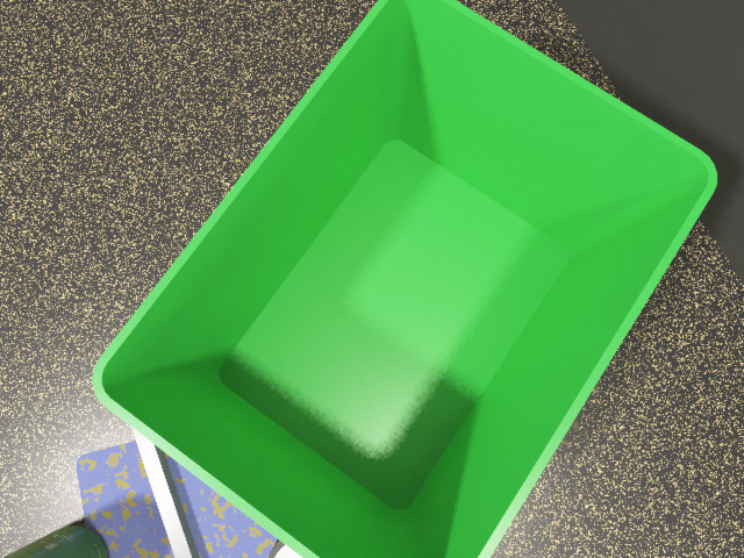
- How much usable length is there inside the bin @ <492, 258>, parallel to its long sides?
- about 11.6 in
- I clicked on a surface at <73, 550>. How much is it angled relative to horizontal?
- about 90°
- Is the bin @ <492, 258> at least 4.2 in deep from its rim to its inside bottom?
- yes
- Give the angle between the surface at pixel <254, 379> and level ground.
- about 0°
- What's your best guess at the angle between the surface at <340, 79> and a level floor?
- about 90°
